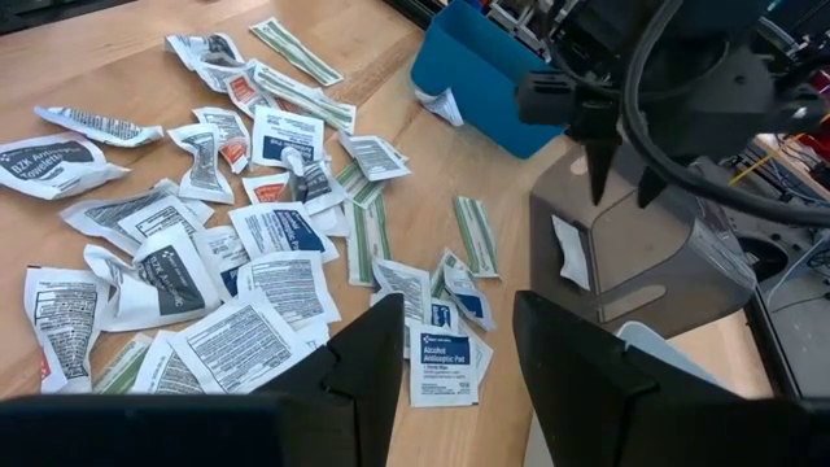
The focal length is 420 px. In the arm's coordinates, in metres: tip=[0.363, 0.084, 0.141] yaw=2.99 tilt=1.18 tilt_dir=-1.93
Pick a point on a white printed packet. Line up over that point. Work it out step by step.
White printed packet: pixel (65, 297)
Going straight down, the gripper lands at: (305, 460)
Offset right in the image ≈ -0.125 m
Offset up in the image ≈ 0.048 m
Image right, in the arm's axes = (cos(yaw), sin(yaw)) = (cos(2.99), sin(2.99)) = (-0.989, 0.151)
Image up, in the arm's axes = (-sin(yaw), cos(yaw)) = (-0.151, -0.989)
Move = offset right * image right + offset up * image up = -0.125 * (-0.989, 0.151) + 0.048 * (-0.151, -0.989) = (0.116, -0.066) m
New position = tip + move = (0.363, 0.084) + (0.116, -0.066) = (0.479, 0.018) m
Length of the move = sqrt(0.116^2 + (-0.066)^2) = 0.133 m
Lined up to begin with (within 0.02 m)? 0.133 >= 0.02, so no
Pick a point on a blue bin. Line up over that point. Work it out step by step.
Blue bin: pixel (474, 60)
Going straight down, the gripper lands at: (305, 460)
Offset right in the image ≈ 0.079 m
Offset up in the image ≈ 0.362 m
Image right, in the arm's axes = (cos(yaw), sin(yaw)) = (cos(2.99), sin(2.99)) = (-0.989, 0.151)
Image up, in the arm's axes = (-sin(yaw), cos(yaw)) = (-0.151, -0.989)
Move = offset right * image right + offset up * image up = 0.079 * (-0.989, 0.151) + 0.362 * (-0.151, -0.989) = (-0.133, -0.346) m
New position = tip + move = (0.363, 0.084) + (-0.133, -0.346) = (0.230, -0.262) m
Length of the move = sqrt((-0.133)^2 + (-0.346)^2) = 0.371 m
Lined up to begin with (within 0.02 m)? 0.371 >= 0.02, so no
